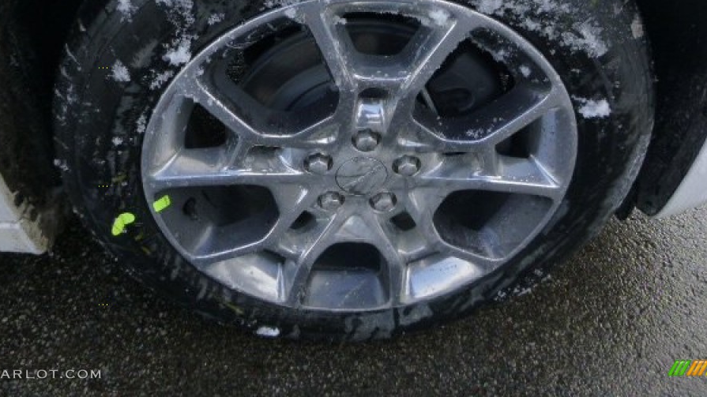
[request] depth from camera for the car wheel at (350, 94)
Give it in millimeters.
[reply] The car wheel at (350, 94) sits about 1242 millimeters away.
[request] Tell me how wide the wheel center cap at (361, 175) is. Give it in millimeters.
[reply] Close to 62 millimeters.
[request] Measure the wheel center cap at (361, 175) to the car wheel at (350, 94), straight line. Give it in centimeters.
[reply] Roughly 12.7 centimeters in a straight line.
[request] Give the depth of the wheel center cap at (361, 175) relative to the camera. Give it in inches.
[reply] Around 51.9 inches.
